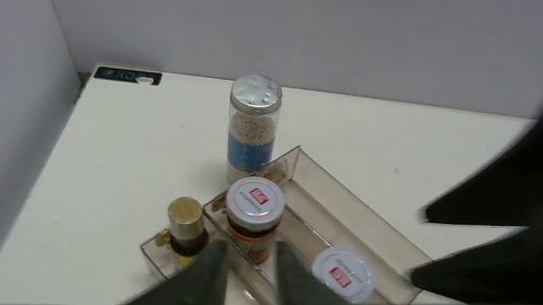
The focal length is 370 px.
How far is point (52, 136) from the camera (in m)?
0.59
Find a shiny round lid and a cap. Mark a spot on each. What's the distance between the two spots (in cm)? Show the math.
Shiny round lid: pixel (256, 93), depth ≈ 40.9 cm
Cap: pixel (255, 199), depth ≈ 38.7 cm
Gap in the image plane ≈ 11.7 cm
Depth gap = 40.9 - 38.7 = 2.2 cm
Distance = √(gap in the image plane² + depth gap²) = √(11.7² + 2.2²) = 11.9 cm
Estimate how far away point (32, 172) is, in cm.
54.3
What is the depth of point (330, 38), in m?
0.58
